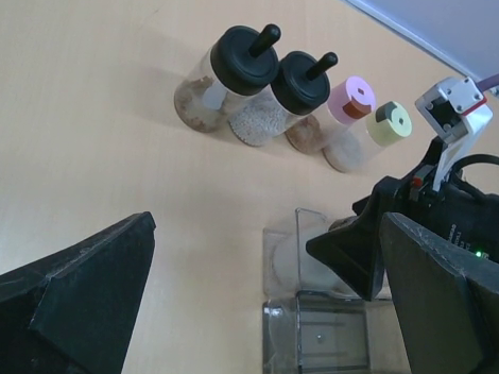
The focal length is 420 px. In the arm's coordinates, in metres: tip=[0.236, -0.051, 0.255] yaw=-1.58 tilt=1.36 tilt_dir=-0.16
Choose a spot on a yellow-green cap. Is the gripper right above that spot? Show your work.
Yellow-green cap: at (390, 125)
Where the gripper would land: (98, 301)
Offset right in the image ~ 0.264 m
Offset up in the image ~ 0.201 m
Image right, in the arm's axes = (cos(yaw), sin(yaw)) = (cos(-1.58), sin(-1.58)) = (-0.009, -1.000)
Image up, in the arm's axes = (-sin(yaw), cos(yaw)) = (1.000, -0.009)
Move = offset right * image right + offset up * image up = 0.264 * (-0.009, -1.000) + 0.201 * (1.000, -0.009) = (0.199, -0.266) m
Target = tip + move = (0.236, -0.051) + (0.199, -0.266) = (0.435, -0.317) m
Distance to move = sqrt(0.199**2 + (-0.266)**2) = 0.332 m
Lined up (within 0.02 m)? 0.332 >= 0.02, so no
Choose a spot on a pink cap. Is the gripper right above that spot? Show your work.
Pink cap: at (351, 100)
Where the gripper would land: (98, 301)
Offset right in the image ~ 0.203 m
Offset up in the image ~ 0.213 m
Image right, in the arm's axes = (cos(yaw), sin(yaw)) = (cos(-1.58), sin(-1.58)) = (-0.009, -1.000)
Image up, in the arm's axes = (-sin(yaw), cos(yaw)) = (1.000, -0.009)
Move = offset right * image right + offset up * image up = 0.203 * (-0.009, -1.000) + 0.213 * (1.000, -0.009) = (0.211, -0.205) m
Target = tip + move = (0.236, -0.051) + (0.211, -0.205) = (0.447, -0.256) m
Distance to move = sqrt(0.211**2 + (-0.205)**2) = 0.294 m
Lined up (within 0.02 m)? 0.294 >= 0.02, so no
